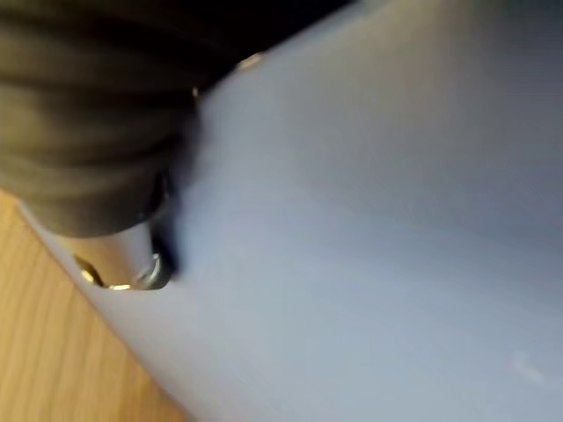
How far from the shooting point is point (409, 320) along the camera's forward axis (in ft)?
0.21

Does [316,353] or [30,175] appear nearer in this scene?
[30,175]

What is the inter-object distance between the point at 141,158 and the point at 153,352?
0.497 feet

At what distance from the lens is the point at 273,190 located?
67mm

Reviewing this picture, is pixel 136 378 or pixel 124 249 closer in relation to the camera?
pixel 124 249

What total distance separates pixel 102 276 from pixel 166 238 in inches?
1.02

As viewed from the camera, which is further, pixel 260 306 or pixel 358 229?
pixel 260 306

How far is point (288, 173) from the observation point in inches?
2.48

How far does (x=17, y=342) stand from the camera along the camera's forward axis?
0.18m

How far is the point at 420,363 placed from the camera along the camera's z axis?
0.07m

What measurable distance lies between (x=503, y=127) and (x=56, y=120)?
8.1cm

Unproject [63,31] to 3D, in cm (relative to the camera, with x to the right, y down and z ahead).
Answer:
(-3.5, -3.2, 4.4)

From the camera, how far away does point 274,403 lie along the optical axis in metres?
0.12

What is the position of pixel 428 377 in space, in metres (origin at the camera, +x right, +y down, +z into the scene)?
(0.041, 0.041, 0.070)

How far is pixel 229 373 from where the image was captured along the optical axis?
0.420ft

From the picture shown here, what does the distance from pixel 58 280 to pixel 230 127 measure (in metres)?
0.24

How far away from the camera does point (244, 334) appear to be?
107 millimetres

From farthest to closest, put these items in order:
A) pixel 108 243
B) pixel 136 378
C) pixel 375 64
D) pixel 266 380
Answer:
pixel 136 378 > pixel 266 380 > pixel 108 243 > pixel 375 64

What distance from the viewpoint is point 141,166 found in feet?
0.24

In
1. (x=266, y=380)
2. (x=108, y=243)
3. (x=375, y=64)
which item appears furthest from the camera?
(x=266, y=380)

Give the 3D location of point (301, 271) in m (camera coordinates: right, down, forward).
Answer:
(0.008, 0.014, 0.076)

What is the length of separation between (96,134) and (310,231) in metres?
0.05

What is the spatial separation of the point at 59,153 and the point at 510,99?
0.284 feet
